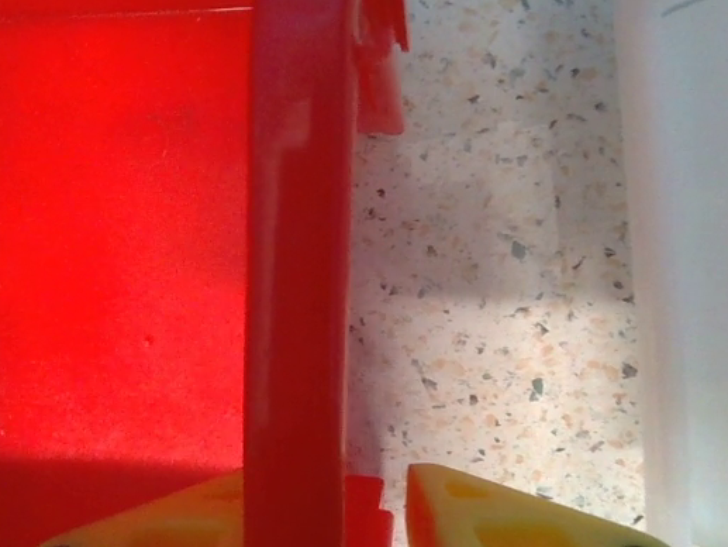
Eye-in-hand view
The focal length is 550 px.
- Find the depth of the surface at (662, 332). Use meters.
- Looks like 0.125 meters.
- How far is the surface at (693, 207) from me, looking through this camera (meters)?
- Approximately 0.121 meters.
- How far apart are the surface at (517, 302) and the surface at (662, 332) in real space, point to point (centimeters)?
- 3.2 centimeters or so.
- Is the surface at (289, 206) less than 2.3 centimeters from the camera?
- No.
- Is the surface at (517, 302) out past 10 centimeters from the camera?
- Yes.
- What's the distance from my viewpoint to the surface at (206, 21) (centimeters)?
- The camera is 12.5 centimeters from the surface at (206, 21).
